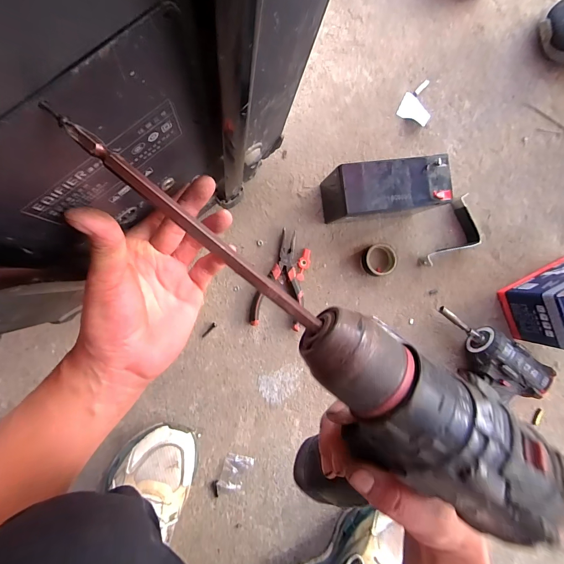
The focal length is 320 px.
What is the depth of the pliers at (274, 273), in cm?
47.6
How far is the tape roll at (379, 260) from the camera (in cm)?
49.5
